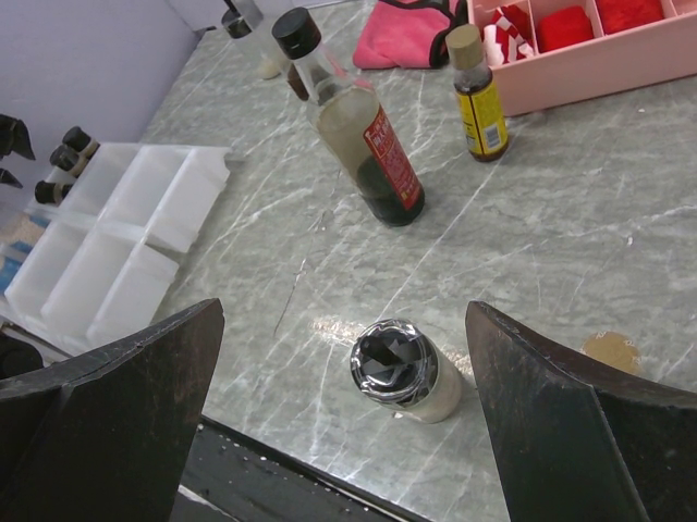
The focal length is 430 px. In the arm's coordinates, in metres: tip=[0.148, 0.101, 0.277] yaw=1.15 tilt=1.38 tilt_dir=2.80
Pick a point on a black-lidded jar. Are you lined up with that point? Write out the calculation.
Black-lidded jar: pixel (400, 370)
Going straight down, the gripper lands at: (484, 416)
Gap right in the picture ≈ -0.036 m
Gap up in the picture ≈ 0.019 m
Picture right, in the arm's axes = (cos(yaw), sin(yaw)) = (cos(1.15), sin(1.15)) = (0.408, 0.913)
Picture up, in the arm's axes = (-sin(yaw), cos(yaw)) = (-0.913, 0.408)
Move = gap right × picture right + gap up × picture up = -0.036 × (0.408, 0.913) + 0.019 × (-0.913, 0.408) = (-0.032, -0.025) m
New position = tip + move = (0.148, 0.101) + (-0.032, -0.025) = (0.116, 0.076) m
Distance to move = √((-0.032)² + (-0.025)²) = 0.041 m
Lined up (within 0.02 m)? 0.041 ≥ 0.02, so no
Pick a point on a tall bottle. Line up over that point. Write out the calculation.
Tall bottle: pixel (350, 120)
Going straight down, the gripper lands at: (484, 416)
Gap right in the picture ≈ -0.052 m
Gap up in the picture ≈ 0.219 m
Picture right, in the arm's axes = (cos(yaw), sin(yaw)) = (cos(1.15), sin(1.15)) = (0.408, 0.913)
Picture up, in the arm's axes = (-sin(yaw), cos(yaw)) = (-0.913, 0.408)
Move = gap right × picture right + gap up × picture up = -0.052 × (0.408, 0.913) + 0.219 × (-0.913, 0.408) = (-0.221, 0.042) m
New position = tip + move = (0.148, 0.101) + (-0.221, 0.042) = (-0.073, 0.143) m
Distance to move = √((-0.221)² + 0.042²) = 0.225 m
Lined up before moving (within 0.02 m)? 0.225 ≥ 0.02, so no
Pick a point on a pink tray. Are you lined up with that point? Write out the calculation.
Pink tray: pixel (655, 53)
Going straight down, the gripper lands at: (484, 416)
Gap right in the picture ≈ 0.210 m
Gap up in the picture ≈ 0.310 m
Picture right, in the arm's axes = (cos(yaw), sin(yaw)) = (cos(1.15), sin(1.15)) = (0.408, 0.913)
Picture up, in the arm's axes = (-sin(yaw), cos(yaw)) = (-0.913, 0.408)
Move = gap right × picture right + gap up × picture up = 0.210 × (0.408, 0.913) + 0.310 × (-0.913, 0.408) = (-0.197, 0.318) m
New position = tip + move = (0.148, 0.101) + (-0.197, 0.318) = (-0.049, 0.419) m
Distance to move = √((-0.197)² + 0.318²) = 0.374 m
Lined up (within 0.02 m)? 0.374 ≥ 0.02, so no
